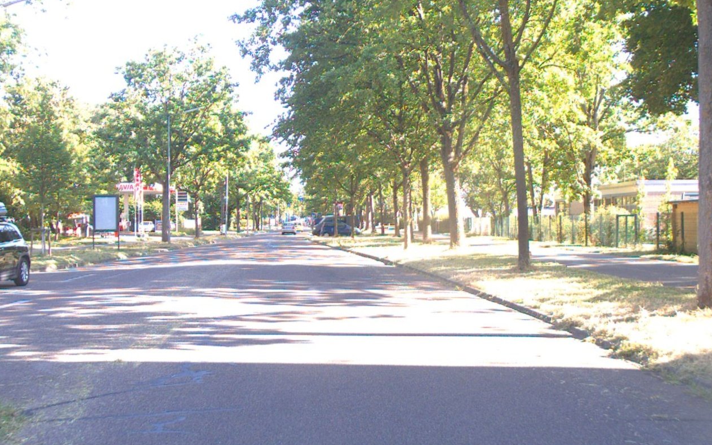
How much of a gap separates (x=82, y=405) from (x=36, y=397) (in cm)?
65

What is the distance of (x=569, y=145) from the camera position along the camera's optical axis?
48.8 metres

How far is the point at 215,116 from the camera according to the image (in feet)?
224

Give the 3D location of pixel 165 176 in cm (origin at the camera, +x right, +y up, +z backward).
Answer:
(-1605, 371, -7642)

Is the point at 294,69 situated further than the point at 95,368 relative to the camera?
Yes

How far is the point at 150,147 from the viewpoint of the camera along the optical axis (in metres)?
61.8

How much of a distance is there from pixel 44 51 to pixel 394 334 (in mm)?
34183

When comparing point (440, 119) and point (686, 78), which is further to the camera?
point (440, 119)

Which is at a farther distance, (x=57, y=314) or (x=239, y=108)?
(x=239, y=108)

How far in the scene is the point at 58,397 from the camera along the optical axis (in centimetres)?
776

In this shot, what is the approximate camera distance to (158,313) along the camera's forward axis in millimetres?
14939

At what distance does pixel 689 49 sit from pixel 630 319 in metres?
15.8

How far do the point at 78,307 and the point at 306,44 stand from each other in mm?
25775

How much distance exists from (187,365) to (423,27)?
27699 mm

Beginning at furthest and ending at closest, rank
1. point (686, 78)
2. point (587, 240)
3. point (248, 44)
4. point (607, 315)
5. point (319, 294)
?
1. point (587, 240)
2. point (248, 44)
3. point (686, 78)
4. point (319, 294)
5. point (607, 315)

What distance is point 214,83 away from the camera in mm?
62532

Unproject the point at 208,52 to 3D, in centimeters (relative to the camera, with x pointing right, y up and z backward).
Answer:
(-1033, 1131, -6322)

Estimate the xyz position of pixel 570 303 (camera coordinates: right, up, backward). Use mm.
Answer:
(3472, -1248, -14820)

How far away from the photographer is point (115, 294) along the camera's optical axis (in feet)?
62.6

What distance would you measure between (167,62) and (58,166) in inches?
1014

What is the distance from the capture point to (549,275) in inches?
854

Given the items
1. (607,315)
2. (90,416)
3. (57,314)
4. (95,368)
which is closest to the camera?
(90,416)

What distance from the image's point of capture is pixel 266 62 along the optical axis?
34.4 metres
